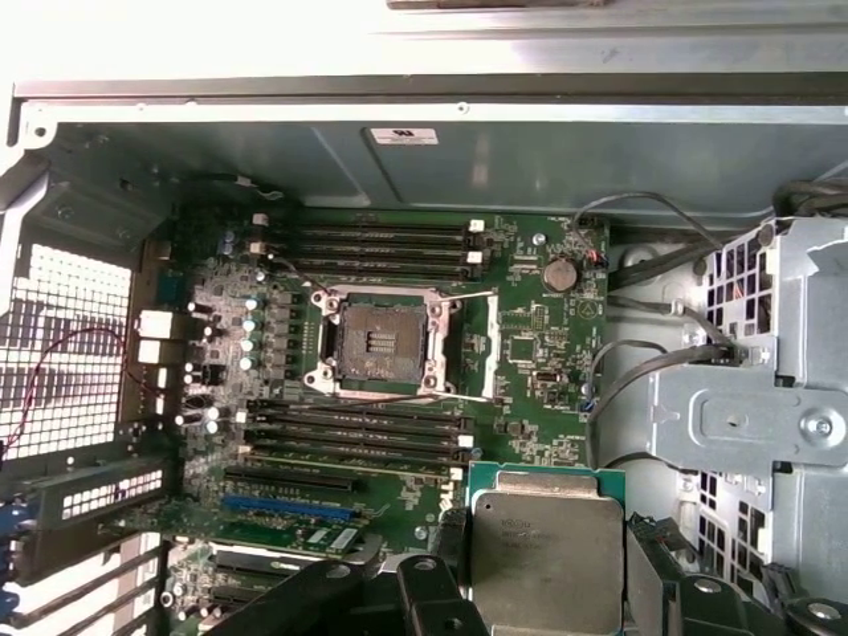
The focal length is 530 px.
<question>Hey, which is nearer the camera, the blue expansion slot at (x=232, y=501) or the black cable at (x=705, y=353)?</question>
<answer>The black cable</answer>
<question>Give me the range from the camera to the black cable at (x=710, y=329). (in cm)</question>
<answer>30.5 cm</answer>
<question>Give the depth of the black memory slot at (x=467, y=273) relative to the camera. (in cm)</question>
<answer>32.8 cm</answer>
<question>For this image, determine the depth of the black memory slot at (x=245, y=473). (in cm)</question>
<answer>34.5 cm</answer>
